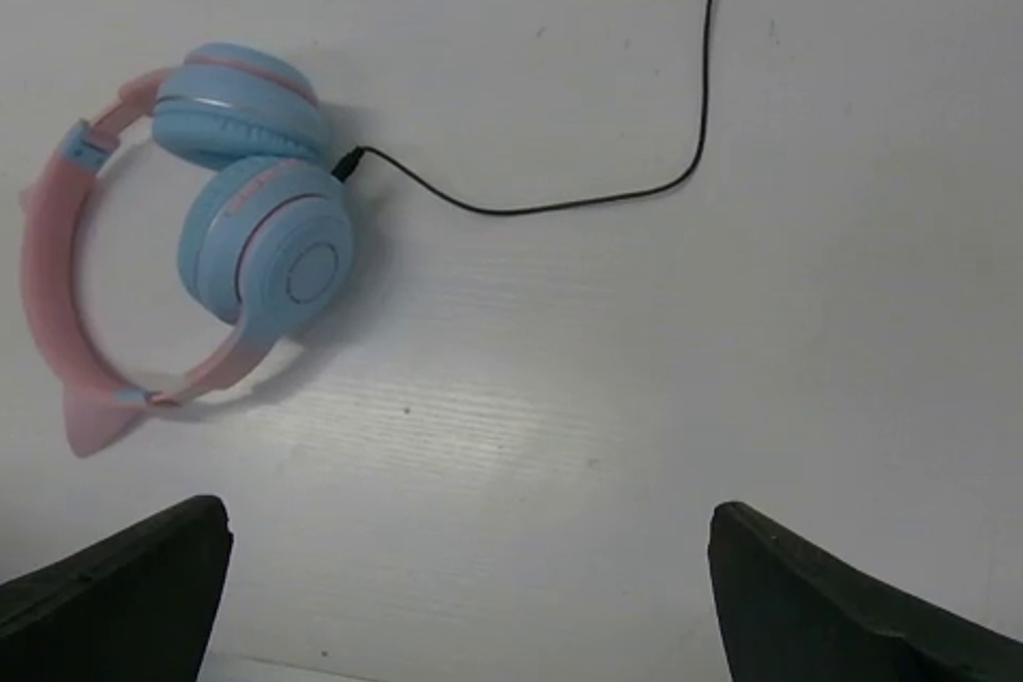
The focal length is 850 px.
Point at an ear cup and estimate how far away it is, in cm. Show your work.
Location: (217, 114)
Endpoints: (157, 104), (325, 126)
Apparent size = √((325 − 157)² + (126 − 104)²) = 169 px
Actual size ≈ 8.0 cm
Depth = focal length × actual size ÷ apparent size = 850 × 8.0 ÷ 169 = 40.2 cm
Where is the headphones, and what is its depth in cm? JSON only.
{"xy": [267, 245], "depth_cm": 38.4}
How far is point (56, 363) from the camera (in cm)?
47.3
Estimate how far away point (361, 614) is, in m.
0.423
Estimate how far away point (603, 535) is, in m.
0.398
